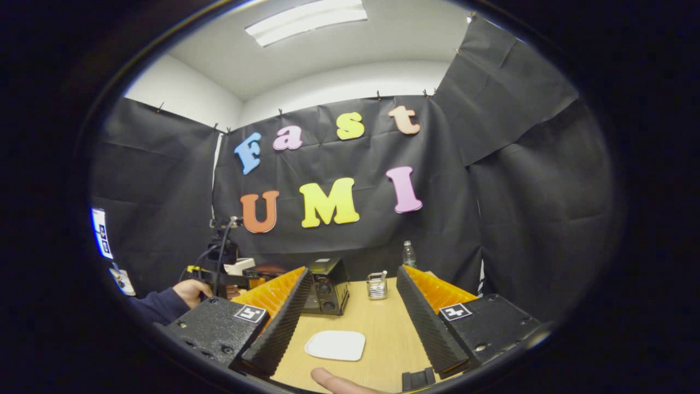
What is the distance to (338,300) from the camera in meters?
0.464

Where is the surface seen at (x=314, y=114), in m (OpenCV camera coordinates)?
(-0.301, -0.801, 1.259)

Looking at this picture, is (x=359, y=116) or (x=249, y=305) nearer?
(x=249, y=305)

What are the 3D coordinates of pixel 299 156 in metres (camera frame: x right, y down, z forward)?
(-0.370, -0.360, 1.175)

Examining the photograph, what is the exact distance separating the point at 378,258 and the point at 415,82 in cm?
223.0

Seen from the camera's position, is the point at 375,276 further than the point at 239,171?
No

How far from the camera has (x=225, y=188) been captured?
1.158 metres

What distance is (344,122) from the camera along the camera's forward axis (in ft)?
3.989

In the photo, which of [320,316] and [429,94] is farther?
[429,94]

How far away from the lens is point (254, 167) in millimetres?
1196

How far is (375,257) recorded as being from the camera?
0.943 m

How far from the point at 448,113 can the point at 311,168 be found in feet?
3.613

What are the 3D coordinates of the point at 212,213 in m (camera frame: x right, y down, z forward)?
(-1.098, 0.110, 1.063)

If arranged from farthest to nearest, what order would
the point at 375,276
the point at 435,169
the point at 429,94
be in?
the point at 429,94
the point at 435,169
the point at 375,276

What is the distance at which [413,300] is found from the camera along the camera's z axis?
0.100 metres

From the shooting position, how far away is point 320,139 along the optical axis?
1.197 metres

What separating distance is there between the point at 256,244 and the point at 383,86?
223.4cm

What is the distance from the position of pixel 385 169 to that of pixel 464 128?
2.051 ft

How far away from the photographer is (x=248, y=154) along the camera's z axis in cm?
123.6

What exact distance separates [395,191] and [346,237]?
0.418m

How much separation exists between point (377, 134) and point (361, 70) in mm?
1666

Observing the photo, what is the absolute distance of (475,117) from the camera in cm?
71.3

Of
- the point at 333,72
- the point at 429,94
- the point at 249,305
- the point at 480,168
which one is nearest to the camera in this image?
the point at 249,305
